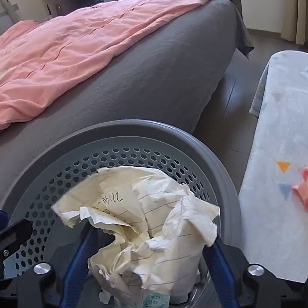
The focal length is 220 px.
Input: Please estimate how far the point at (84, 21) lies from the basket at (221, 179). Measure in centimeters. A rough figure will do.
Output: ~56 centimetres
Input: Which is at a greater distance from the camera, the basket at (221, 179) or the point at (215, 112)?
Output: the point at (215, 112)
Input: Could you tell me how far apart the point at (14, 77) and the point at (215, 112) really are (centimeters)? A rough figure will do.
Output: ~86 centimetres
